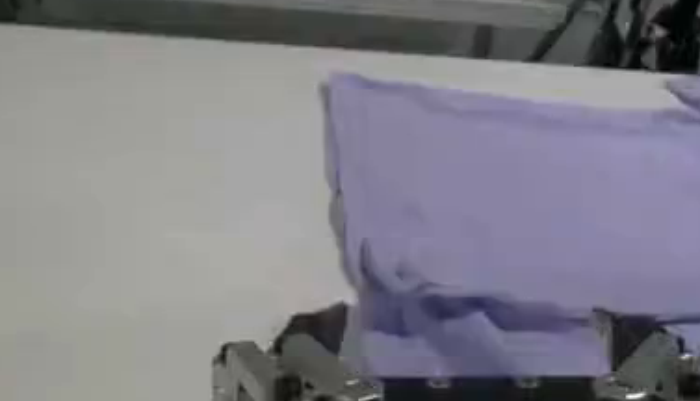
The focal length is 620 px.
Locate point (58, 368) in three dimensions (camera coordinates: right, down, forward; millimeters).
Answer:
(-111, 65, 258)

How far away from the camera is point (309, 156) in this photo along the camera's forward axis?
0.40 metres

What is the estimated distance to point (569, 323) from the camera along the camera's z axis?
0.950 feet

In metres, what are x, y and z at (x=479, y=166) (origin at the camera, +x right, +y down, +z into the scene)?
(0.089, -0.023, 0.408)

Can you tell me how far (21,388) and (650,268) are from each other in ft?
1.01

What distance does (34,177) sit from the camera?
0.36 m

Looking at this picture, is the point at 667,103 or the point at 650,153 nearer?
the point at 650,153

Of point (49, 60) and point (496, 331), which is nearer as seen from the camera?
point (496, 331)

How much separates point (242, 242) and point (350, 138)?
0.13 m

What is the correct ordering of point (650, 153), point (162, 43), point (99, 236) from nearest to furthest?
point (99, 236) → point (650, 153) → point (162, 43)

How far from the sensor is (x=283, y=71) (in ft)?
1.62

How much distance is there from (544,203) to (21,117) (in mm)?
328

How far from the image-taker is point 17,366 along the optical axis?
257 millimetres

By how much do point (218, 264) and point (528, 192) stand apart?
198mm

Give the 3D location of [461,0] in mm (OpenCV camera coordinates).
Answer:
(169, -301, 898)

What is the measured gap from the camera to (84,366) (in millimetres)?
259

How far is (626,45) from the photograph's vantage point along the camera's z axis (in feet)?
3.57

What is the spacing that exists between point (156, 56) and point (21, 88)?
0.10 m

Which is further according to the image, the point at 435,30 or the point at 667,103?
the point at 435,30

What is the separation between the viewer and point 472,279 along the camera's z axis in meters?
0.32

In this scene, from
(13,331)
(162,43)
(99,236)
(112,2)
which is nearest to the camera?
(13,331)

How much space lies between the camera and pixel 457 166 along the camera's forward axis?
0.41 meters

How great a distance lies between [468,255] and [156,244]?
0.524 ft
